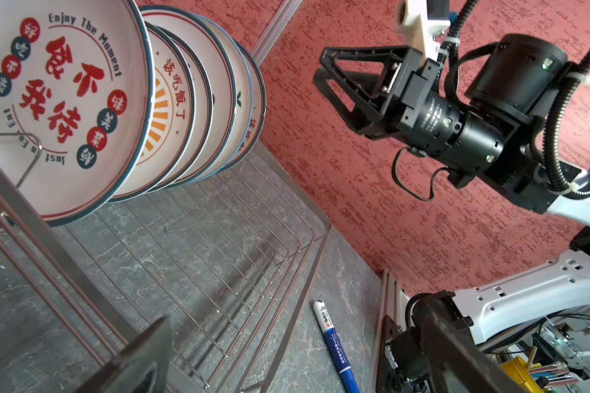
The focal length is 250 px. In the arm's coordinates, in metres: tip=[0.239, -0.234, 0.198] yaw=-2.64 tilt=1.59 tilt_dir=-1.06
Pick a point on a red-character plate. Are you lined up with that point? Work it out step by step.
Red-character plate: at (42, 25)
Where the gripper would land if it went straight down: below the image
Error right in the image ≈ -0.226 m
Error up in the image ≈ 0.175 m
Image right, in the arm's axes = (cos(yaw), sin(yaw)) = (cos(-2.64), sin(-2.64)) = (-0.877, -0.481)
Image up, in the arm's axes = (-sin(yaw), cos(yaw)) = (0.481, -0.877)
Move = error right × image right + error up × image up = -0.226 × (-0.877, -0.481) + 0.175 × (0.481, -0.877) = (0.282, -0.045) m
New position = tip + move = (0.239, -0.234) + (0.282, -0.045) = (0.521, -0.279) m
Length of the move = √(0.282² + (-0.045)²) = 0.286 m
Lined up (within 0.02 m)? 0.286 ≥ 0.02, so no
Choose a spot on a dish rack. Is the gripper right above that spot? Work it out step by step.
Dish rack: at (204, 253)
Where the gripper would land if it went straight down: below the image
Error right in the image ≈ -0.008 m
Error up in the image ≈ 0.211 m
Image right, in the arm's axes = (cos(yaw), sin(yaw)) = (cos(-2.64), sin(-2.64)) = (-0.877, -0.481)
Image up, in the arm's axes = (-sin(yaw), cos(yaw)) = (0.481, -0.877)
Move = error right × image right + error up × image up = -0.008 × (-0.877, -0.481) + 0.211 × (0.481, -0.877) = (0.109, -0.181) m
New position = tip + move = (0.239, -0.234) + (0.109, -0.181) = (0.348, -0.415) m
Length of the move = √(0.109² + (-0.181)²) = 0.211 m
Lined up (within 0.02 m)? 0.211 ≥ 0.02, so no
